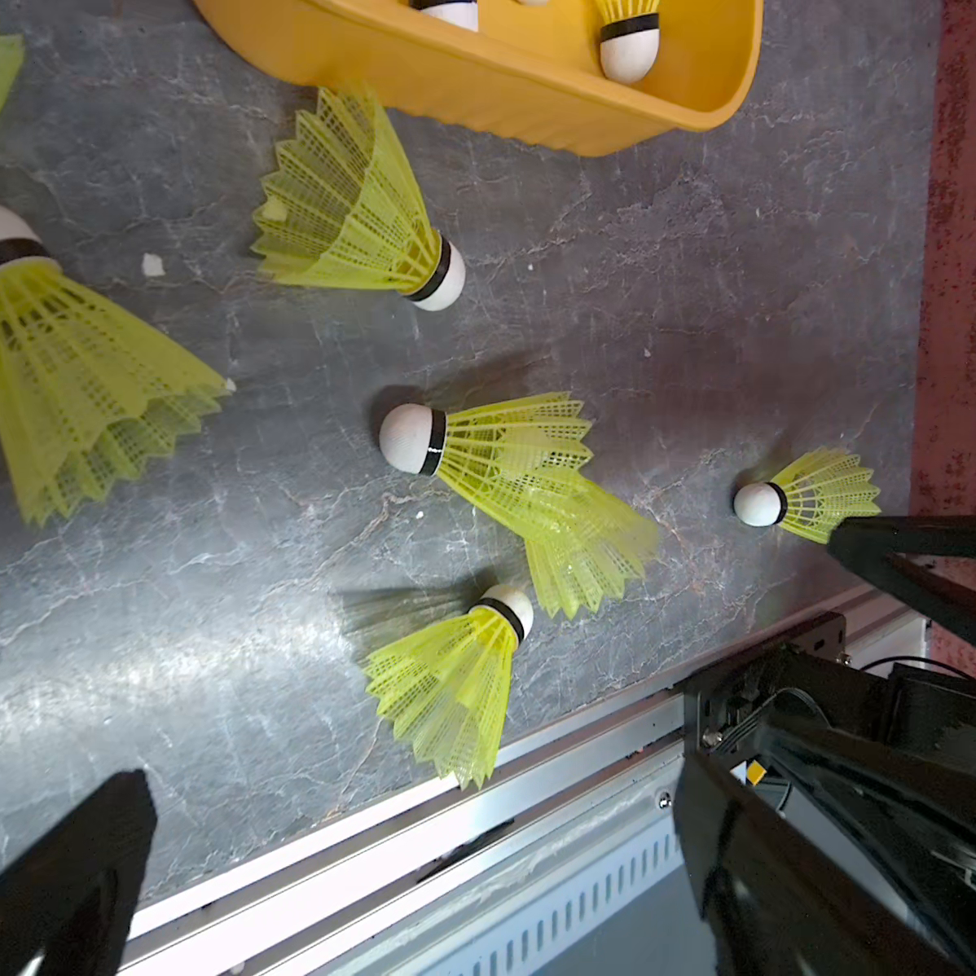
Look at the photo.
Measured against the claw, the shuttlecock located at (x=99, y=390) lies left.
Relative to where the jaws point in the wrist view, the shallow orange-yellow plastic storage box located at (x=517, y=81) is 12cm up.
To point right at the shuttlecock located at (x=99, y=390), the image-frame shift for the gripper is up.
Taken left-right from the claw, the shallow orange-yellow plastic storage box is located 4cm right.
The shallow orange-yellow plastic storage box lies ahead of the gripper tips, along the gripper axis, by 16cm.
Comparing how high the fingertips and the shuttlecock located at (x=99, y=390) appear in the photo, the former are lower.
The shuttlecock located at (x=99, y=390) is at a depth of 13cm.
